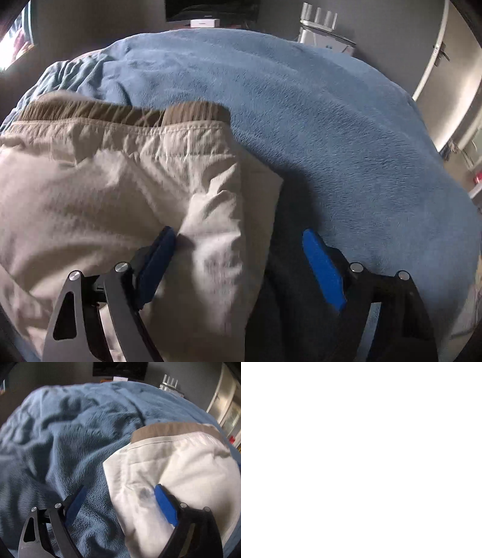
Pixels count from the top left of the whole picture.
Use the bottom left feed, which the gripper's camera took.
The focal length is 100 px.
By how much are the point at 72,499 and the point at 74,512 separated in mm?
13

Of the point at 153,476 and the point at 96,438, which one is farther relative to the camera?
the point at 96,438

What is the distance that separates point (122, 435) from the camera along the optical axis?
19.3cm

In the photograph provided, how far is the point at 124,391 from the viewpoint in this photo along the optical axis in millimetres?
324

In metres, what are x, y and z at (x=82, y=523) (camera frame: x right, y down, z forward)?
(-0.051, 0.083, 0.098)

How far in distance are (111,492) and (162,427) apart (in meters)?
0.12

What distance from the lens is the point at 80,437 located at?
164 millimetres

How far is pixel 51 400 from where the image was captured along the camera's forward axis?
210mm

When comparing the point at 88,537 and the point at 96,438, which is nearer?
the point at 88,537

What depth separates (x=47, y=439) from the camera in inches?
6.07

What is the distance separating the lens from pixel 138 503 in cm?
10.0

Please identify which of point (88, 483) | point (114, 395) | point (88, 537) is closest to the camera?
point (88, 537)

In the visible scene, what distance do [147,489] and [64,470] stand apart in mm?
123

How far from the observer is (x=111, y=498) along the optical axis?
0.385 feet

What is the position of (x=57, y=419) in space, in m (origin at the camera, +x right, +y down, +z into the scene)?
(-0.161, -0.104, 0.187)

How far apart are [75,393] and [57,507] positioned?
0.40m

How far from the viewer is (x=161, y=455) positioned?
0.391 feet
